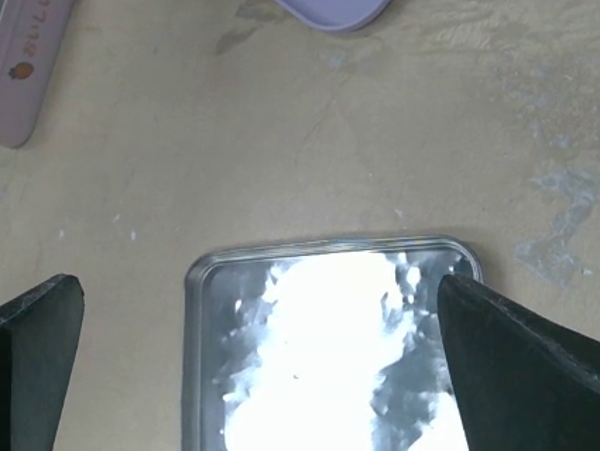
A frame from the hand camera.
estimated depth of the point at x=187, y=95: 43cm
estimated depth of the point at x=209, y=224: 41cm
the point at x=480, y=296 vs the point at x=91, y=71 nearer: the point at x=480, y=296
sensor-to-point at x=13, y=60 distance: 46cm
the point at x=376, y=6 depth estimate: 36cm
